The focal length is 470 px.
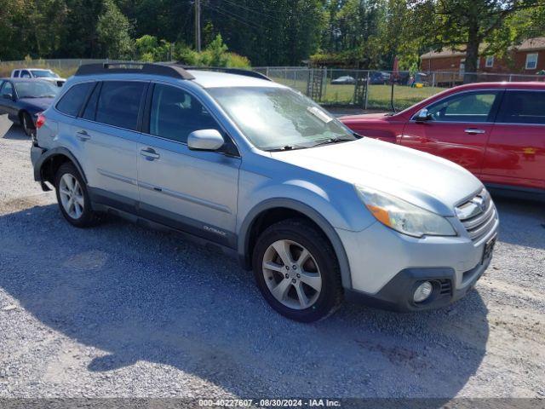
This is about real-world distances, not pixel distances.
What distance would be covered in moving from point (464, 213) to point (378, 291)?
2.79 ft

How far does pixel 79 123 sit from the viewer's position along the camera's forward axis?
505 cm

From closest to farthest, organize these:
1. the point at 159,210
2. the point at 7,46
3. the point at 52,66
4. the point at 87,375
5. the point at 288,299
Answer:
the point at 87,375 → the point at 288,299 → the point at 159,210 → the point at 52,66 → the point at 7,46

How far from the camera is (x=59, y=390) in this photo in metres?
2.75

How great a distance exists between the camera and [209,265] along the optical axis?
448 centimetres

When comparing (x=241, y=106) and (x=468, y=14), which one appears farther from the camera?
(x=468, y=14)

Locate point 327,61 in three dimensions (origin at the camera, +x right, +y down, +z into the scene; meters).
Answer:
(5.10, -13.25, 43.81)

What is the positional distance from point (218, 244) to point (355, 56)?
1656 inches

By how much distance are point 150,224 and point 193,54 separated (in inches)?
1369

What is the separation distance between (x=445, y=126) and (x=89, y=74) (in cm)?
465

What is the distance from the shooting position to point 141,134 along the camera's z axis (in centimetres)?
439

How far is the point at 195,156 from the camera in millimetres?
3916

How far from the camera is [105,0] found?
160ft

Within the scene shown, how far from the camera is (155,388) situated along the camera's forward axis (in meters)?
2.78

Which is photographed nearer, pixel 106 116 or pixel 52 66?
pixel 106 116

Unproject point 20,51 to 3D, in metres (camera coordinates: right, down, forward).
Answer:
(-26.64, -16.13, 49.75)

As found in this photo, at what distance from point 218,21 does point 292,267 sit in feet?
222

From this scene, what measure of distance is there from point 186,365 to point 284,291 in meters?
0.91

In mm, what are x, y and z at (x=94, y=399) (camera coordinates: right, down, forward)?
(-1009, 1106, 2680)

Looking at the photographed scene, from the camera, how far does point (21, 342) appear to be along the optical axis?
321 centimetres

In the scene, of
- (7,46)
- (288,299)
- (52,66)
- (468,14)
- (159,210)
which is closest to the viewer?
(288,299)

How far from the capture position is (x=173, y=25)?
217ft

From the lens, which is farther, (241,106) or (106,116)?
(106,116)
